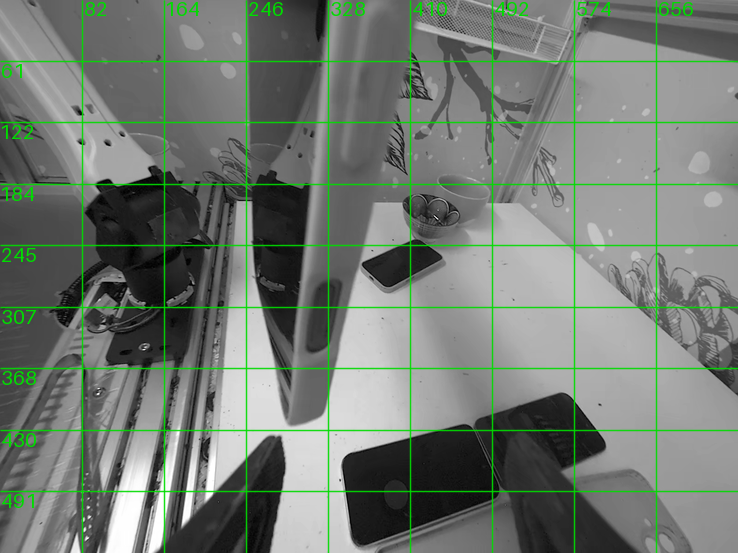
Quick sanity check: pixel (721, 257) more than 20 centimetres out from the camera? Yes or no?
Yes
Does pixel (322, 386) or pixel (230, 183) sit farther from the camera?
Pixel (230, 183)
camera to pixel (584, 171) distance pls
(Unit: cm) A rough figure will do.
65 centimetres
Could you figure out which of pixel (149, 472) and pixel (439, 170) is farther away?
Pixel (439, 170)
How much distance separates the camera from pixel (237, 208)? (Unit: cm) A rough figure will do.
61 centimetres
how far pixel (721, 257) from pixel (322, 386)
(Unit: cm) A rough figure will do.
68 centimetres
